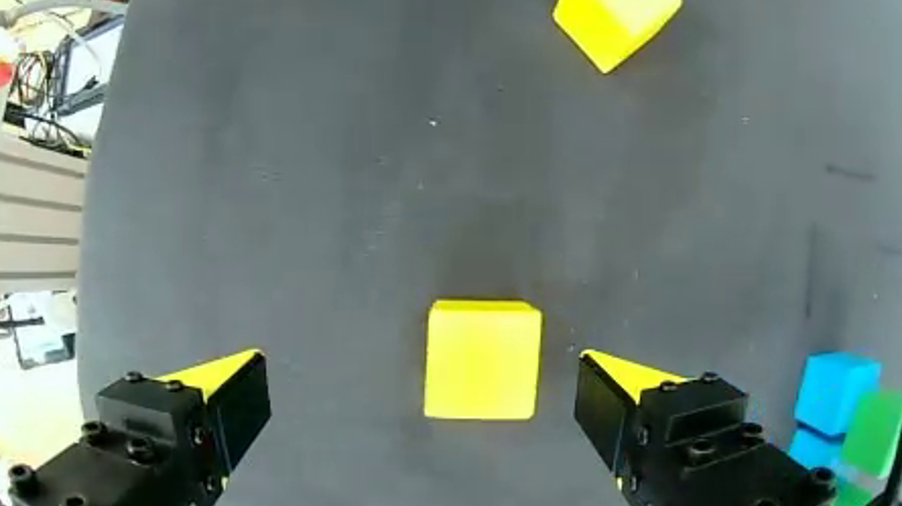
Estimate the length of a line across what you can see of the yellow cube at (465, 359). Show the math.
Physical size ≈ 2.9 cm
Opposite edges: (424, 358), (538, 362)
Apparent size = √((538 − 424)² + (362 − 358)²) = 114 px
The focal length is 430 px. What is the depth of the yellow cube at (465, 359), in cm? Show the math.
Distance from the camera = focal length × physical size ÷ apparent size = 430 × 2.9 ÷ 114 = 10.9 cm
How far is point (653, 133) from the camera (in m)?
0.14
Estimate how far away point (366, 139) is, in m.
0.14
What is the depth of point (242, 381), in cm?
9.1
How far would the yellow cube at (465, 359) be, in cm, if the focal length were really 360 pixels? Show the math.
Distance from the camera = focal length × physical size ÷ apparent size = 360 × 2.9 ÷ 114 = 9.2 cm
